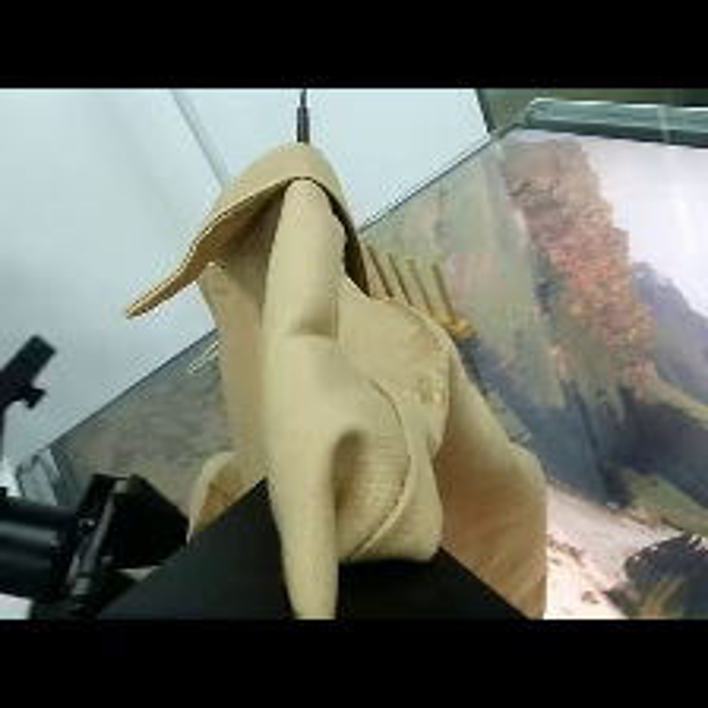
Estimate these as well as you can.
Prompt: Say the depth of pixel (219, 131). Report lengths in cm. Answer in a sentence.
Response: Pixel (219, 131) has a depth from the camera of 100.6 centimetres.

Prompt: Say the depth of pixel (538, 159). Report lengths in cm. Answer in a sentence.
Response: Pixel (538, 159) has a depth from the camera of 105.0 centimetres.

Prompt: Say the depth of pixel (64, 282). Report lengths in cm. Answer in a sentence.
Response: Pixel (64, 282) has a depth from the camera of 102.9 centimetres.

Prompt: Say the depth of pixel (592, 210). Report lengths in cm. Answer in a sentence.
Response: Pixel (592, 210) has a depth from the camera of 89.1 centimetres.

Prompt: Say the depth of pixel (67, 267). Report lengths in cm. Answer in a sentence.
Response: Pixel (67, 267) has a depth from the camera of 102.1 centimetres.

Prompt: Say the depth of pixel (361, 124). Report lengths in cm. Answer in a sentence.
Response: Pixel (361, 124) has a depth from the camera of 107.6 centimetres.

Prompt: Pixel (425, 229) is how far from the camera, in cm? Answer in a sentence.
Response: Pixel (425, 229) sits 103.4 centimetres from the camera.

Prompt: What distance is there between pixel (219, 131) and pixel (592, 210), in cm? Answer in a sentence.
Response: Pixel (219, 131) and pixel (592, 210) are 50.5 centimetres apart.

